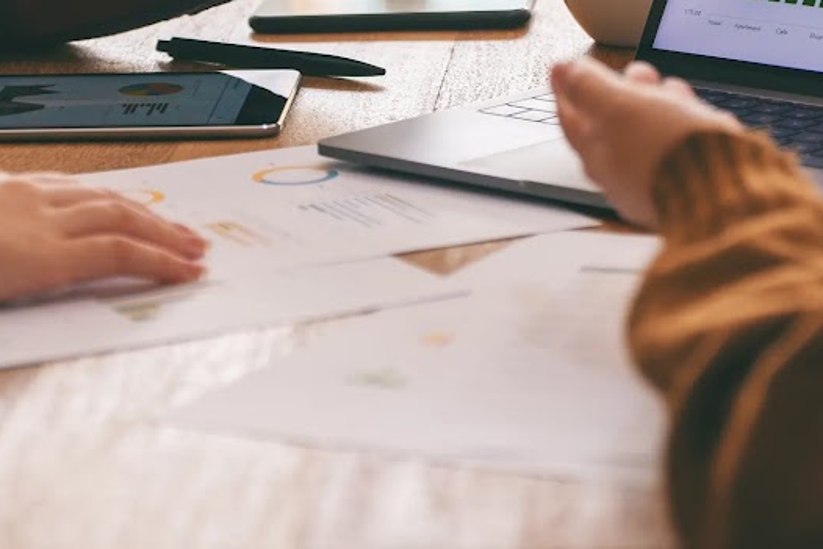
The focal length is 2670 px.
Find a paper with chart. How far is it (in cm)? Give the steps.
Position in the image: (321, 208)
Edges: (96, 180), (593, 222)
Span in pixels = sqrt((593 - 96)**2 + (222 - 180)**2) = 499 px
Physical span ~ 20.9 cm
Distance from the camera = focal length * physical span / span in pixels = 2670 * 20.9 / 499 = 111.8 cm
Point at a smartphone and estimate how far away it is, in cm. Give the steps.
Position in the image: (395, 10)
Edges: (251, 19), (532, 7)
Span in pixels = sqrt((532 - 251)**2 + (19 - 7)**2) = 281 px
Physical span ~ 15.4 cm
Distance from the camera = focal length * physical span / span in pixels = 2670 * 15.4 / 281 = 146.3 cm
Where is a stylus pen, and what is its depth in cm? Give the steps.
Position in the image: (266, 58)
Edges: (155, 46), (385, 71)
Span in pixels = sqrt((385 - 155)**2 + (71 - 46)**2) = 231 px
Physical span ~ 11.8 cm
Distance from the camera = focal length * physical span / span in pixels = 2670 * 11.8 / 231 = 136.4 cm
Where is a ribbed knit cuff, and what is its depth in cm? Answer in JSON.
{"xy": [733, 186], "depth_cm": 93.2}
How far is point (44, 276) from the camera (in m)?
1.03
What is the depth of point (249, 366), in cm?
98.1
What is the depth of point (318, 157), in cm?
118.8
